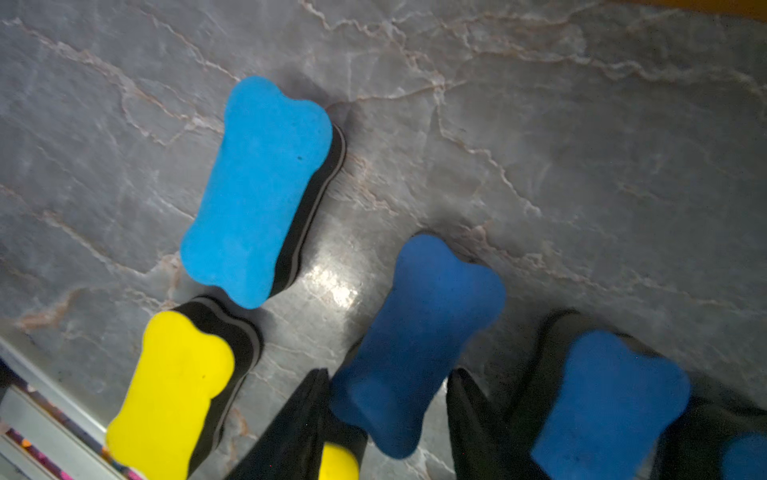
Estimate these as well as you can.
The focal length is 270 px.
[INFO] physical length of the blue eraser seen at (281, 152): 0.067m
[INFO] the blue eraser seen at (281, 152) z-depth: 0.091m
